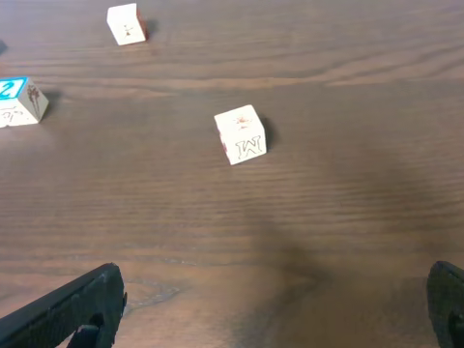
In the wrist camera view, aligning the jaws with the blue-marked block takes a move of 23.1 cm left and 2.4 cm up.
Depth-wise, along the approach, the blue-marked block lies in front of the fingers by 20.1 cm.
